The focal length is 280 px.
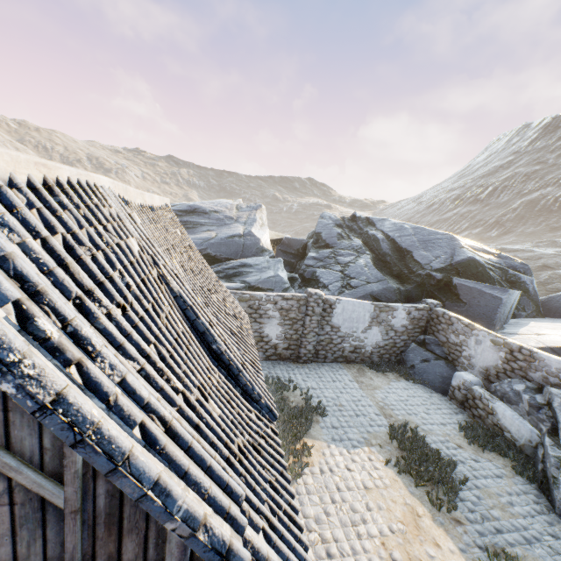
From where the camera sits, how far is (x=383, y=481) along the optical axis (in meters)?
6.98

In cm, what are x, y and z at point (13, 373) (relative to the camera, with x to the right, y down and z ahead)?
(-101, 35, 106)

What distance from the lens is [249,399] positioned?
4.00 meters

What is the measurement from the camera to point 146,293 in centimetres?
268

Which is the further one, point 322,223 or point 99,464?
point 322,223

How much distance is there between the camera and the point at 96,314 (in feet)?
5.76

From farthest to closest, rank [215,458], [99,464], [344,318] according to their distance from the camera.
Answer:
[344,318] → [215,458] → [99,464]

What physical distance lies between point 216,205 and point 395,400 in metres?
21.1

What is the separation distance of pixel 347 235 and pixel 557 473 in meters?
15.6

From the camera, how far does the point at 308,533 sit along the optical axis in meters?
5.56

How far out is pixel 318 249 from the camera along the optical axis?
20.4 metres

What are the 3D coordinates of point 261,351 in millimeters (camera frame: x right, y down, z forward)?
(-801, 2999, 11922)

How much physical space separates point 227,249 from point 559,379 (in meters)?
17.2

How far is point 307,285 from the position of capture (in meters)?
17.6

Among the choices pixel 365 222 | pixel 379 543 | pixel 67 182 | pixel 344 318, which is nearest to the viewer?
pixel 67 182

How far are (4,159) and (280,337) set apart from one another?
10795mm

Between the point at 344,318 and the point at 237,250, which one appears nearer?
the point at 344,318

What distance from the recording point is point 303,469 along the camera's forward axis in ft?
22.7

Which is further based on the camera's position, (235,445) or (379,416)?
(379,416)

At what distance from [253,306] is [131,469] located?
33.3 feet

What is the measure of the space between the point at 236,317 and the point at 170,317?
12.8 ft

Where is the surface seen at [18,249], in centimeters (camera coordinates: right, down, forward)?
(-144, -17, 155)

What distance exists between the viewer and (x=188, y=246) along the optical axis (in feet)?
22.7
